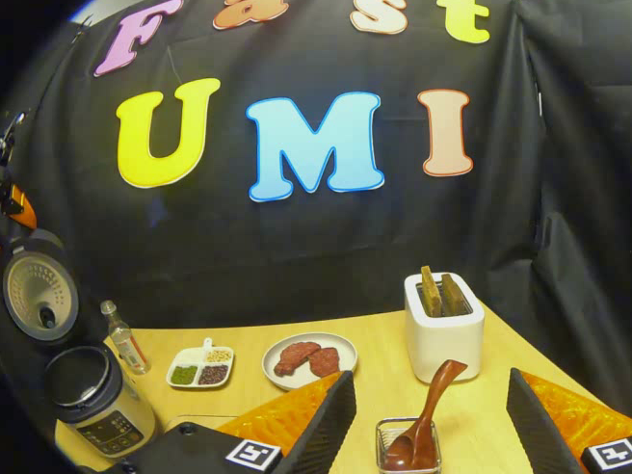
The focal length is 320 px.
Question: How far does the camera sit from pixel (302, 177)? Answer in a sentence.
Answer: The z-distance from the camera to pixel (302, 177) is 79.6 cm.

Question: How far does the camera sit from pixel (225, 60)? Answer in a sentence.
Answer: The z-distance from the camera to pixel (225, 60) is 71.4 cm.

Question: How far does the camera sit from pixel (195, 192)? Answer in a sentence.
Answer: The z-distance from the camera to pixel (195, 192) is 78.5 cm.

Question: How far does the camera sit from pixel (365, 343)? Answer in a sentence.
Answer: The z-distance from the camera to pixel (365, 343) is 64.7 cm.

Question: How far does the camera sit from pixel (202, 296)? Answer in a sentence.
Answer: The z-distance from the camera to pixel (202, 296) is 83.7 cm.

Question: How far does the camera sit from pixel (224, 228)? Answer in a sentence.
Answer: The z-distance from the camera to pixel (224, 228) is 80.9 cm.

